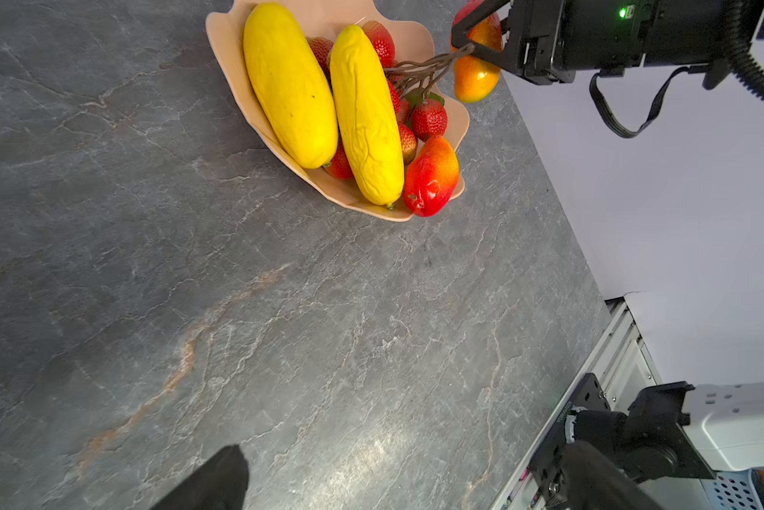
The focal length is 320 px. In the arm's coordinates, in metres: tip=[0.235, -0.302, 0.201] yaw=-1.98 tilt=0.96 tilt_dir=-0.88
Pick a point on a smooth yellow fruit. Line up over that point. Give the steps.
Smooth yellow fruit: pixel (293, 92)
Where the gripper would land: (258, 432)
Error right in the picture ≈ -0.022 m, ignoring height (the point only appears right of the landing spot because of the viewpoint)
Error up in the picture ≈ 0.222 m
Picture right, in the arm's axes = (cos(yaw), sin(yaw)) = (cos(-1.98), sin(-1.98)) = (-0.398, -0.917)
Picture up, in the arm's axes = (-sin(yaw), cos(yaw)) = (0.917, -0.398)
Move = error right × picture right + error up × picture up = -0.022 × (-0.398, -0.917) + 0.222 × (0.917, -0.398) = (0.212, -0.068) m
Target = tip + move = (0.235, -0.302) + (0.212, -0.068) = (0.447, -0.370) m
Length of the move = √(0.212² + (-0.068)²) = 0.223 m
Lined up to begin with (within 0.02 m)? 0.223 ≥ 0.02, so no
